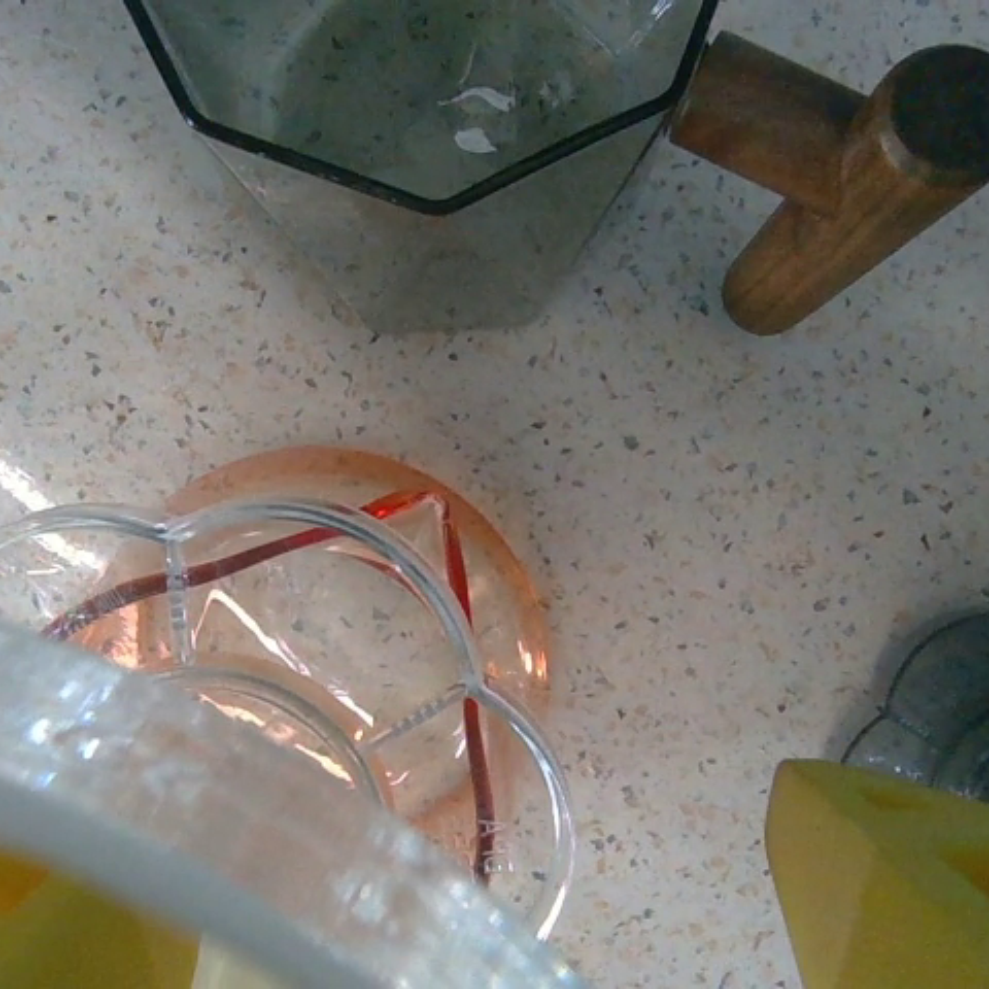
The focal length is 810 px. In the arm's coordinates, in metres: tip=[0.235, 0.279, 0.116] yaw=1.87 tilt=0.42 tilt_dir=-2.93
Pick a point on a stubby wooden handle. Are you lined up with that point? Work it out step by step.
Stubby wooden handle: at (870, 169)
Where the gripper would land: (473, 628)
Offset right in the image ≈ 0.052 m
Offset up in the image ≈ 0.078 m
Image right, in the arm's axes = (cos(yaw), sin(yaw)) = (cos(1.87), sin(1.87)) = (-0.295, 0.956)
Image up, in the arm's axes = (-sin(yaw), cos(yaw)) = (-0.956, -0.295)
Move = offset right × image right + offset up × image up = 0.052 × (-0.295, 0.956) + 0.078 × (-0.956, -0.295) = (-0.090, 0.027) m
Target = tip + move = (0.235, 0.279) + (-0.090, 0.027) = (0.145, 0.306) m
Length of the move = √((-0.090)² + 0.027²) = 0.094 m
Lined up (within 0.02 m)? 0.094 ≥ 0.02, so no
